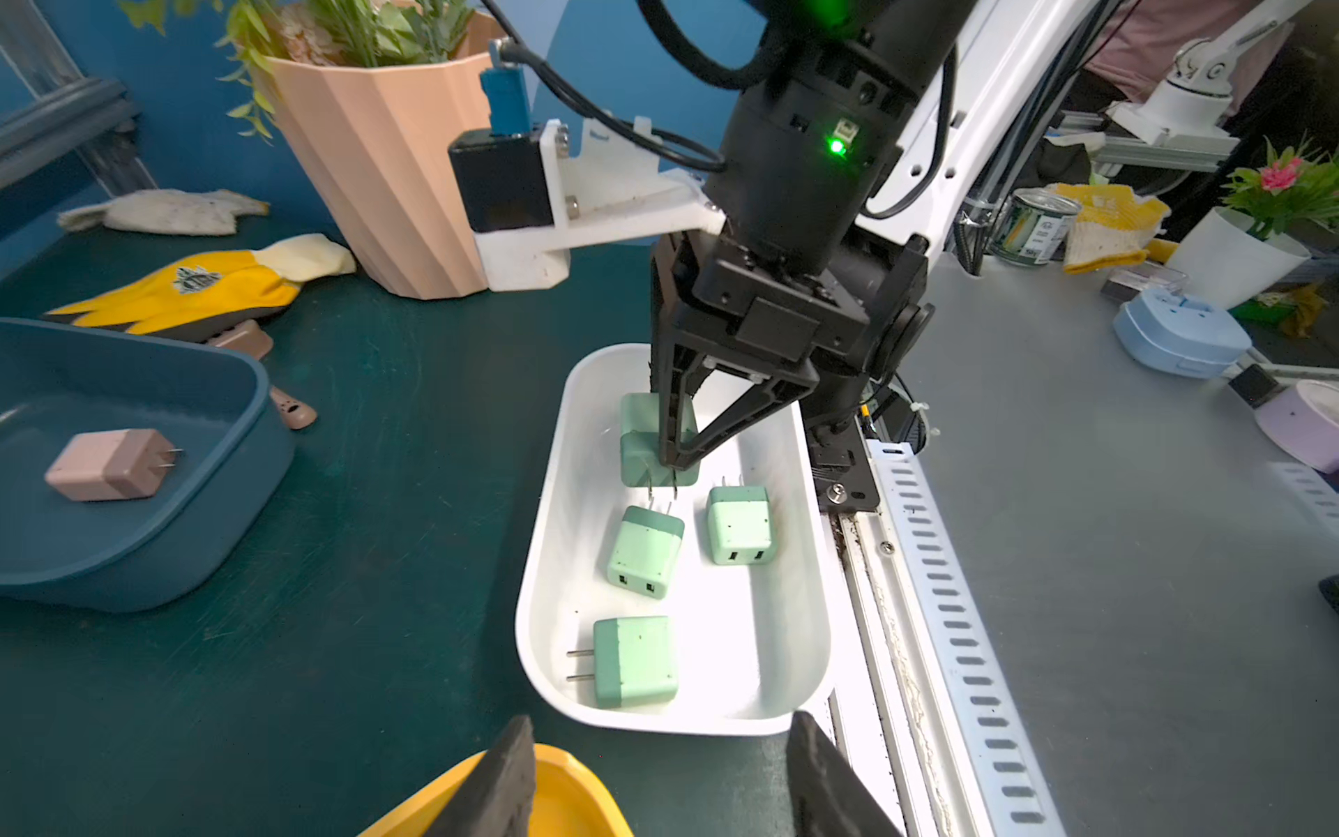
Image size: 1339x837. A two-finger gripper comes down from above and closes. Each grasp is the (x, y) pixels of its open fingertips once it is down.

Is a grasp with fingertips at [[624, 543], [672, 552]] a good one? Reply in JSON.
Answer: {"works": false, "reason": "too_narrow"}

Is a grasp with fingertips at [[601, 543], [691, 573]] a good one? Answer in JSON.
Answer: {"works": true}

